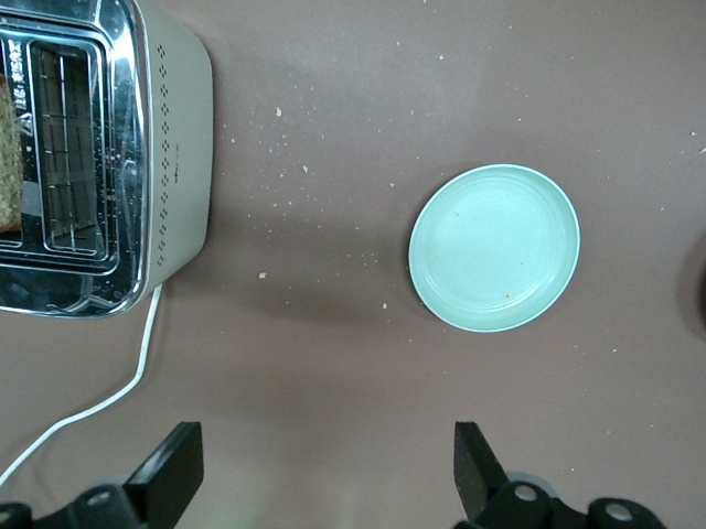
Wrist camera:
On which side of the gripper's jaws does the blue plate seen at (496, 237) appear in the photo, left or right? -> right
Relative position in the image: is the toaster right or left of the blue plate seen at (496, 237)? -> left
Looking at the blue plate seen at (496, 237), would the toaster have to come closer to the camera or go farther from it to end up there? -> farther
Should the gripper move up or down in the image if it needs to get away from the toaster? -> down
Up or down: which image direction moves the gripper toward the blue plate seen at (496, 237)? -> up
